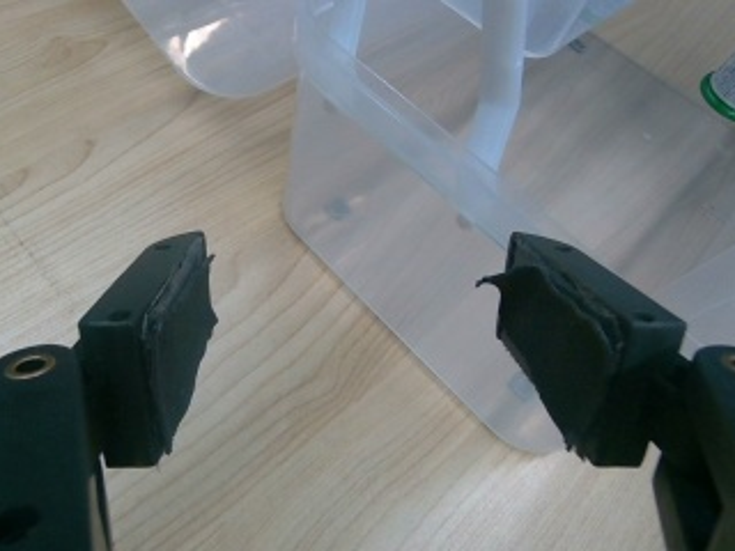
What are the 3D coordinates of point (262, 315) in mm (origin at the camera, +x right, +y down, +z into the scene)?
(-46, 17, 214)

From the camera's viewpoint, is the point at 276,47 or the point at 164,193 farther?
the point at 276,47

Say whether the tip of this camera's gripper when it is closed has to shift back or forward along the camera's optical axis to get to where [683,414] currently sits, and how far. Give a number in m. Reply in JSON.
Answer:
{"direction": "back", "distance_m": 0.035}

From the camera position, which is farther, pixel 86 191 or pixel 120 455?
pixel 86 191

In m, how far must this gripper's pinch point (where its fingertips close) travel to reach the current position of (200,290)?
0.031

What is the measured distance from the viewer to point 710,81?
0.284 m

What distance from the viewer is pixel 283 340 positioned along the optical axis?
21.0cm

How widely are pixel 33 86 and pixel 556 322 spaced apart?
28.1 centimetres

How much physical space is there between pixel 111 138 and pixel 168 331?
205 millimetres

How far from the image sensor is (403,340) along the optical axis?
22.3cm

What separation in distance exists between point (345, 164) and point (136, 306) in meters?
0.125

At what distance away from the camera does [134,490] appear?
169 mm

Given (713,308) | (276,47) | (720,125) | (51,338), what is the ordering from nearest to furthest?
(51,338) < (713,308) < (276,47) < (720,125)

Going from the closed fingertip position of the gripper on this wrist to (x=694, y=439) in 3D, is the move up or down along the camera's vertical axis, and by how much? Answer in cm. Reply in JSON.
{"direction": "down", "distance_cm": 2.6}

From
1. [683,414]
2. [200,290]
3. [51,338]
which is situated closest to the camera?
[683,414]

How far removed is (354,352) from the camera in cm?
21.6

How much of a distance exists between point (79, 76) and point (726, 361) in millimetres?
299

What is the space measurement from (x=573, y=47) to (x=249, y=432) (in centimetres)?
35.4

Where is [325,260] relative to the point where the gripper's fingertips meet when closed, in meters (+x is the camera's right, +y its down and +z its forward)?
(-0.015, -0.002, 0.123)

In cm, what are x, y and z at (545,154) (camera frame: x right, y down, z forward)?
(10.6, -7.2, 31.0)

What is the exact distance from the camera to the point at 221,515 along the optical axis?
0.172m

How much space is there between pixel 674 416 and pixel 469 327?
11.5 cm

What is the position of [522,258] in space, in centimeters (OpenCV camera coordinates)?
(3.0, -0.3, 10.1)

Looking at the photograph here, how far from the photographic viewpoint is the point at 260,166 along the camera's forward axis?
25.4 centimetres

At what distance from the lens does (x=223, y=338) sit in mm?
204

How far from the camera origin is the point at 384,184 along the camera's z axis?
177 mm

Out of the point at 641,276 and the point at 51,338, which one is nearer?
the point at 51,338
